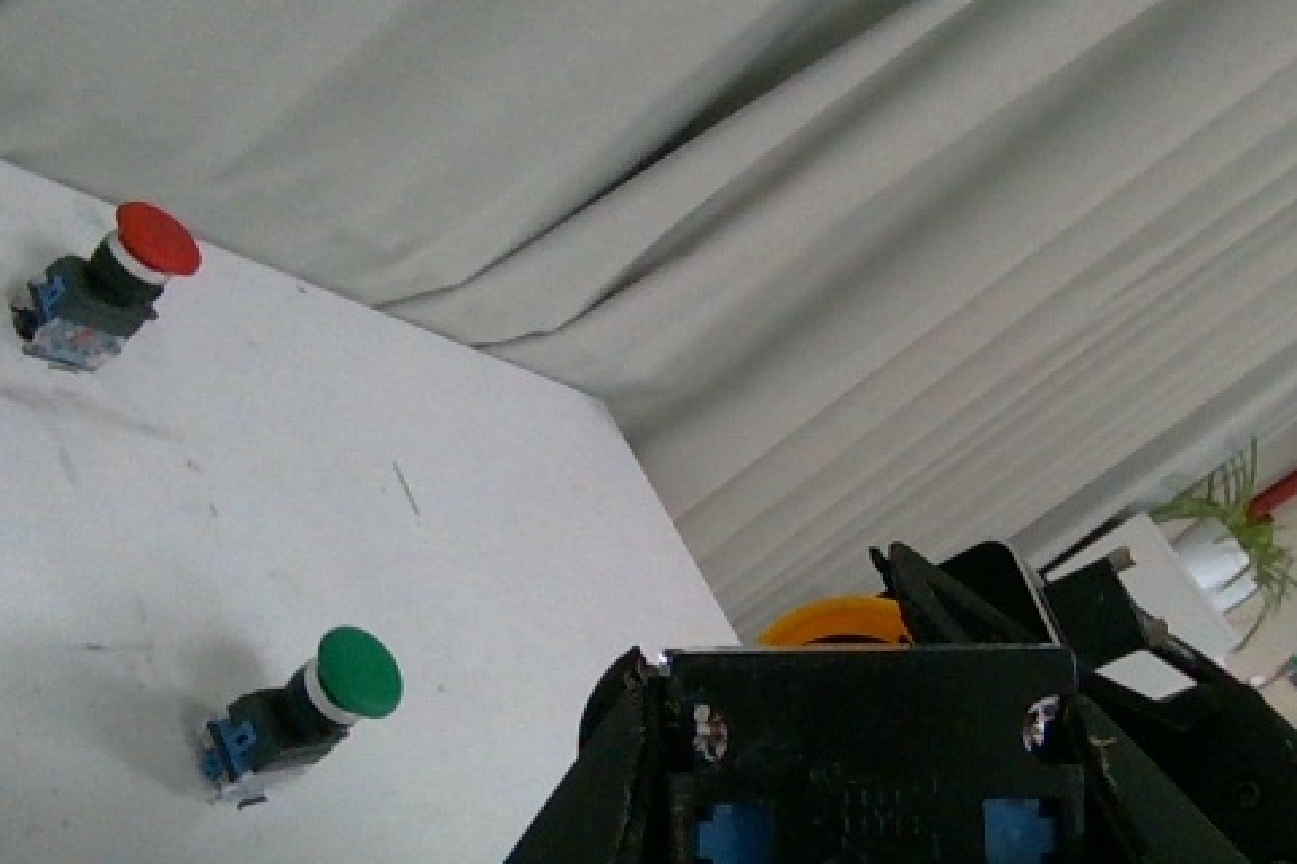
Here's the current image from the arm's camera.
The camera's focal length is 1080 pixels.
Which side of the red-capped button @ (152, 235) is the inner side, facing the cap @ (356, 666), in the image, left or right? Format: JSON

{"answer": "right"}

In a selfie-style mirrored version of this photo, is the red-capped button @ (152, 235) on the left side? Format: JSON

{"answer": "no"}

